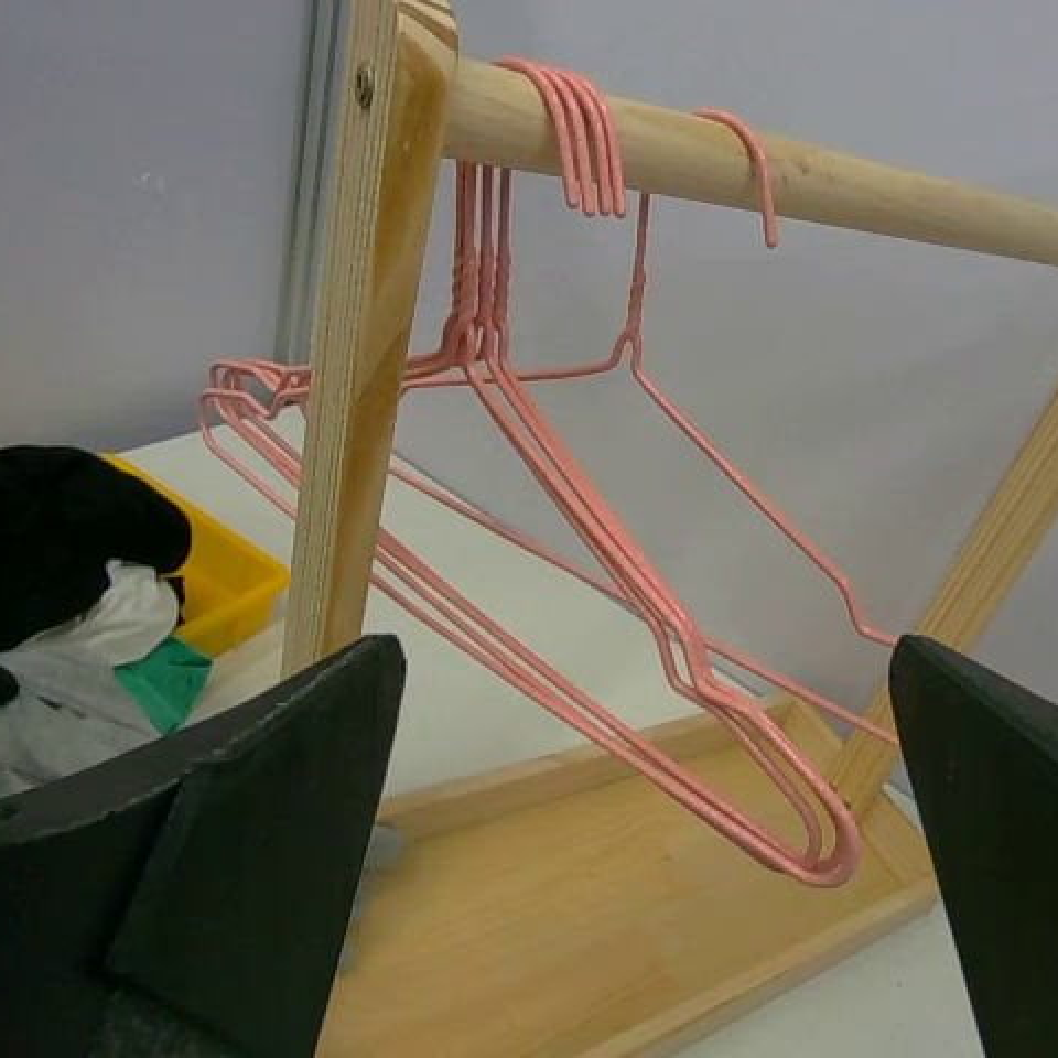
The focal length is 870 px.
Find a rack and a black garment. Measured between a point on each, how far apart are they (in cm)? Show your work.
Rack: at (563, 915), depth ≈ 66.4 cm
Black garment: at (34, 519), depth ≈ 58.7 cm
Difference in the image plane ≈ 46.9 cm
Depth difference = 66.4 − 58.7 = 7.7 cm
Straight-line distance = √(difference in the image plane² + depth difference²) = √(46.9² + 7.7²) = 47.5 cm
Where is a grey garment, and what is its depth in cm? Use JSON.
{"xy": [73, 717], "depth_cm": 45.5}
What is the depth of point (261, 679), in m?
0.754
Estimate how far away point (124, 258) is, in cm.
86.8
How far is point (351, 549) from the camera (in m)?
0.310
